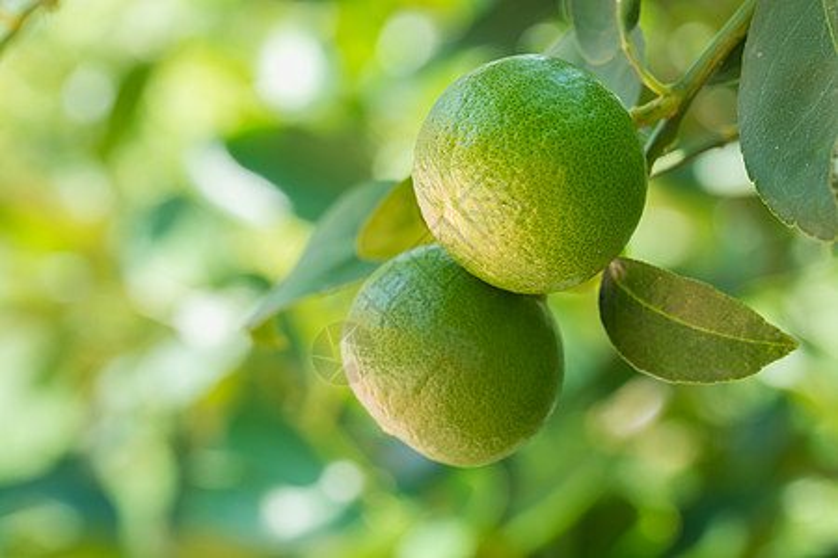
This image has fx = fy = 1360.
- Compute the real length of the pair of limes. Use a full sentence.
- Measured along its longest side, the pair of limes is about 0.090 m.
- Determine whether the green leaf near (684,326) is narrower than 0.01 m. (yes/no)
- no
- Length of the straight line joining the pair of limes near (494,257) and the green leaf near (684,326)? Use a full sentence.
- The segment joining the pair of limes near (494,257) and the green leaf near (684,326) has a length of 0.044 m.
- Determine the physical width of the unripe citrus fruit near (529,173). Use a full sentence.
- The unripe citrus fruit near (529,173) measures 0.050 m across.
